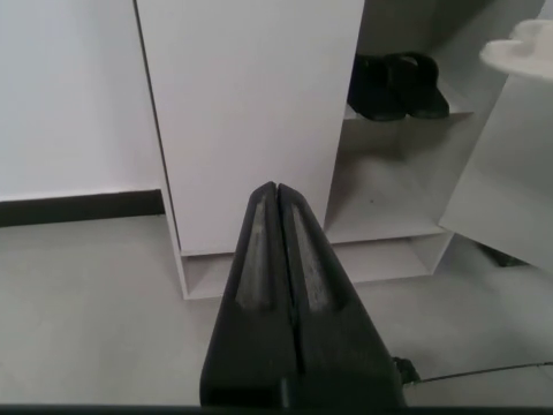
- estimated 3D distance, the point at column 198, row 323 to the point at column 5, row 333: 37.9cm
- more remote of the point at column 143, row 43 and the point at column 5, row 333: the point at column 5, row 333
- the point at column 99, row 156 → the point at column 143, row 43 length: 41.6cm
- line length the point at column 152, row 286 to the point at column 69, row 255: 21.7cm
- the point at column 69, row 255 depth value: 81.7cm
